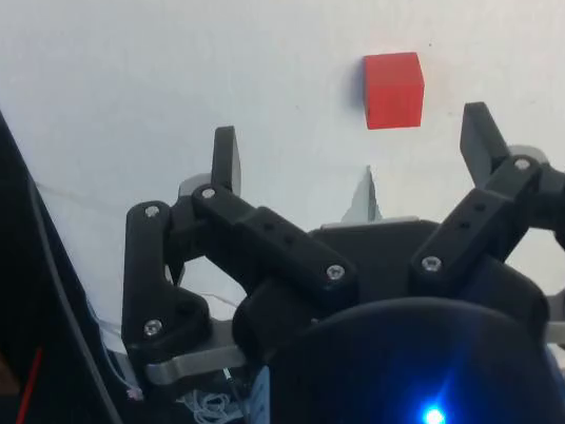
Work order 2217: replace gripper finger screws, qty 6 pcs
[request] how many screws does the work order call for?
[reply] The work order calls for 6 pcs.
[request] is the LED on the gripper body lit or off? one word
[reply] Lit
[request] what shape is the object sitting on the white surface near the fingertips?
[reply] A cube
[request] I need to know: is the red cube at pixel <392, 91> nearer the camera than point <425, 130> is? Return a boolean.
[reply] True
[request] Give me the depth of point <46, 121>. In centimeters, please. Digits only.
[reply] 66.2
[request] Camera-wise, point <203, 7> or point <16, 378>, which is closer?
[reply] point <203, 7>
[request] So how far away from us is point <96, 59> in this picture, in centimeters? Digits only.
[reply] 60.8
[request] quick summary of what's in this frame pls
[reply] A black two-finger gripper with a glowing blue light is open over a white surface with a red block on it, with dark floor and some cables off to the side.
